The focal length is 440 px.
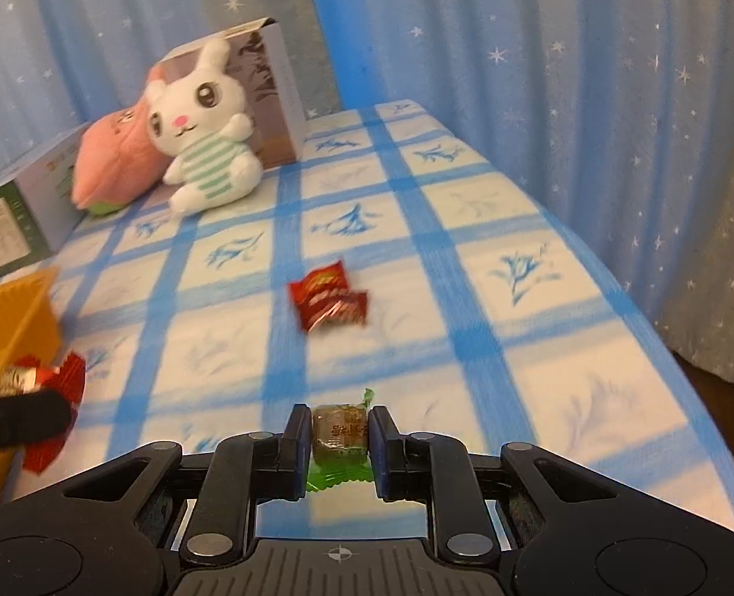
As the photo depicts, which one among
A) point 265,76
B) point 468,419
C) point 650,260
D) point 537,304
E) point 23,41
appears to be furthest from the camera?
point 650,260

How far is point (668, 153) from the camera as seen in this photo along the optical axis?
26.58 inches

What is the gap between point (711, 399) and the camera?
93.3 cm

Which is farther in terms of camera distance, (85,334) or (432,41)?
(432,41)

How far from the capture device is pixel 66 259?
48.1 centimetres

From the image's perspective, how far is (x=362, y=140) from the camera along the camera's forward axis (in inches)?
22.02

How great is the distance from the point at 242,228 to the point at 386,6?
18.12 inches

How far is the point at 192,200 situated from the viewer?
1.486 feet

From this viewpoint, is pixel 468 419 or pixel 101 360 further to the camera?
pixel 101 360

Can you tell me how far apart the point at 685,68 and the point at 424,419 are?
0.79 m

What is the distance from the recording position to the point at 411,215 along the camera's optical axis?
39.0 cm

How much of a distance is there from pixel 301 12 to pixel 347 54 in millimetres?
109

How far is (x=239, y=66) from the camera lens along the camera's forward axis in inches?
17.84

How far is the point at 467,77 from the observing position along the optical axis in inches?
25.15

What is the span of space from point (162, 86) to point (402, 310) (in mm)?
408

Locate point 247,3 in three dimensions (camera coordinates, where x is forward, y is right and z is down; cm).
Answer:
(55.0, -17.3, -45.1)

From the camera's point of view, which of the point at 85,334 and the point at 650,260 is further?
the point at 650,260

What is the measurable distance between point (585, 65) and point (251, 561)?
746mm

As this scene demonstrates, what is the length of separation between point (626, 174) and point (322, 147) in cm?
58.0

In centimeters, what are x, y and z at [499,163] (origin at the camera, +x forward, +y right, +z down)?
(73.1, 23.4, -23.5)

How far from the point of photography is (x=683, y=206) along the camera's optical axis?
0.74 metres

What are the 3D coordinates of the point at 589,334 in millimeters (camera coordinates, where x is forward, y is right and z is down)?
(256, 141, 22)

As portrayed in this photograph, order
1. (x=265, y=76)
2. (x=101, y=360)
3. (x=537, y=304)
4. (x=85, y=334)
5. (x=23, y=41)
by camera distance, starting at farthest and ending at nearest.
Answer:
(x=23, y=41) → (x=265, y=76) → (x=85, y=334) → (x=101, y=360) → (x=537, y=304)
